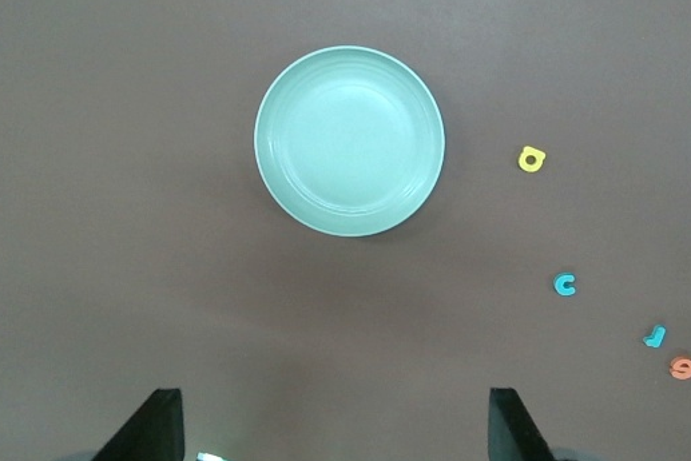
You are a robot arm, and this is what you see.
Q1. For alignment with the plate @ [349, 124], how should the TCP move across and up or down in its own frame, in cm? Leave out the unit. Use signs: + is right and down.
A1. -1, -11

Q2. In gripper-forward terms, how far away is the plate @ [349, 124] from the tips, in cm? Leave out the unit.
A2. 40

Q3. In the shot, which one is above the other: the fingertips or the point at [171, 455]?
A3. the fingertips

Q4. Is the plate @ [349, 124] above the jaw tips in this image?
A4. yes

